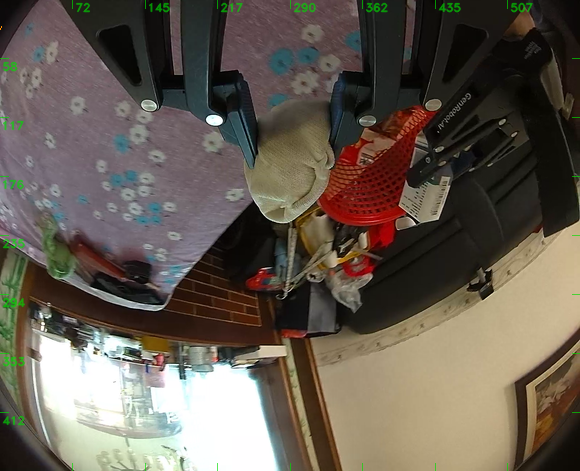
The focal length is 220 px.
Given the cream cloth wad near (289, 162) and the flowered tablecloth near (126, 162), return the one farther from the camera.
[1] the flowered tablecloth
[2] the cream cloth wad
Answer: 1
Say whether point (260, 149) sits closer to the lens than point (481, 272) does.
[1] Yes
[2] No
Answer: 1
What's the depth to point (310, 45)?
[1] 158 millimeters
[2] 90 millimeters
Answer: 1
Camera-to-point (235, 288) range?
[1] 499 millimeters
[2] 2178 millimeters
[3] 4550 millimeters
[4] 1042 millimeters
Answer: 4
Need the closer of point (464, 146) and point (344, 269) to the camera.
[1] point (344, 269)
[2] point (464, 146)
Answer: 2
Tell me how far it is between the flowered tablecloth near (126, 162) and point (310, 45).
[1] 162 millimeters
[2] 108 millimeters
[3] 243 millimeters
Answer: 3
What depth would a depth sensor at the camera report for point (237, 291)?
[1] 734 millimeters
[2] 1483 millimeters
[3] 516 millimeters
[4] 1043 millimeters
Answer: 4
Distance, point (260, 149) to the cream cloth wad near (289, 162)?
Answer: 16 millimeters.
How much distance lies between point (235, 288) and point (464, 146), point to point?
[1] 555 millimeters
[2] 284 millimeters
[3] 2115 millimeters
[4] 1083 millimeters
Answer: 4
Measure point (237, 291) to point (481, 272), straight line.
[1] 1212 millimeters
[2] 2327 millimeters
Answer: 1
